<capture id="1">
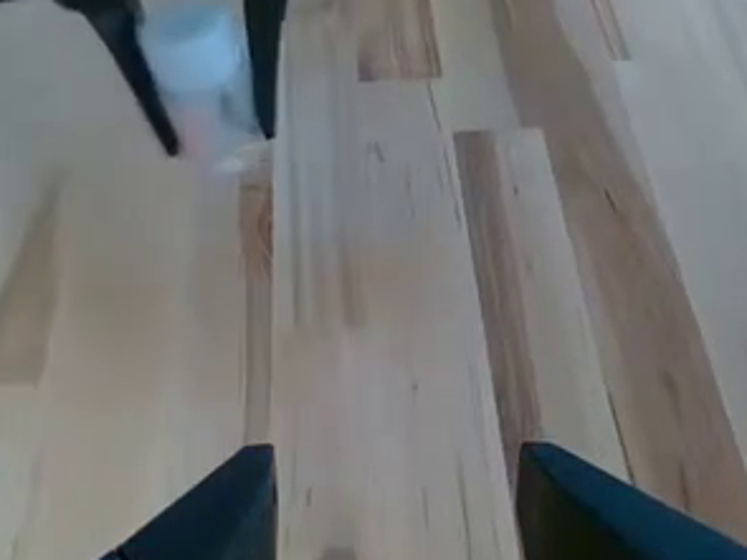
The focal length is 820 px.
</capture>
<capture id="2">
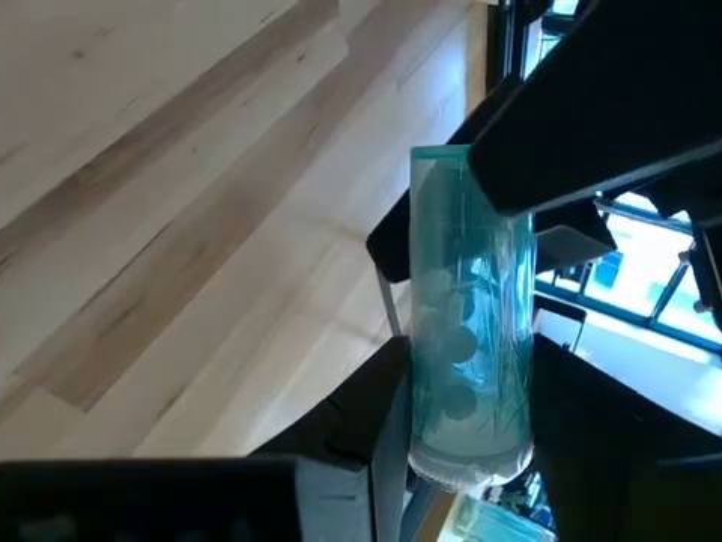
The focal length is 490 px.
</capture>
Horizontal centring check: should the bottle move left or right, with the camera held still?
Left
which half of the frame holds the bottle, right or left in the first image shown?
Left
